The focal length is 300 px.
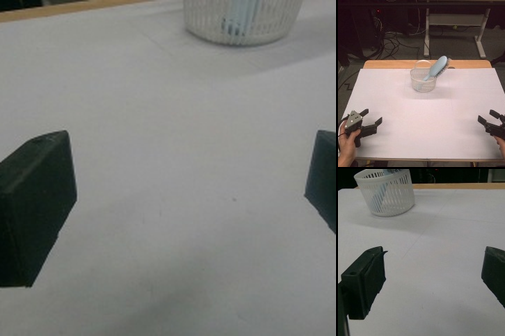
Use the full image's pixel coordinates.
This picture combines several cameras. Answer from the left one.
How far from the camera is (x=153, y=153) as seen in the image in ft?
0.64

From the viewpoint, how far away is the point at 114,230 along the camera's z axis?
6.07 inches

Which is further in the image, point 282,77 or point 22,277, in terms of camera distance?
point 282,77

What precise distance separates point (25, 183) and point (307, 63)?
0.30 metres

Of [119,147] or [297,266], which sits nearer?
[297,266]

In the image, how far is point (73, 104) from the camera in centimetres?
23.2

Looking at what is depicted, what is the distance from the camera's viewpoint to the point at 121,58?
288 millimetres

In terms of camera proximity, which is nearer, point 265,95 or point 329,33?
point 265,95

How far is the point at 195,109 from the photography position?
23.1 centimetres

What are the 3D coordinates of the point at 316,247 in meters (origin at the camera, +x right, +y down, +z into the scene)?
(0.075, 0.040, 0.150)

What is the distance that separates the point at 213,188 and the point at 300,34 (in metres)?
0.27

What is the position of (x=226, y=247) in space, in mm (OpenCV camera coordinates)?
(29, 39, 149)

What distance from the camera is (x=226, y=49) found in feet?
1.01

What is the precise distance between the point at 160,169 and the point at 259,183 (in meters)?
0.06

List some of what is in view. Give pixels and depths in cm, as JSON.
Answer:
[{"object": "basket", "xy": [242, 20], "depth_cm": 28.8}]

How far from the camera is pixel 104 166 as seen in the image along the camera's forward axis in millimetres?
187

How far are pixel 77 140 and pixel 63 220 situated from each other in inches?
4.51

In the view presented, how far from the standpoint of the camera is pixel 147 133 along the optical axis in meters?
0.21
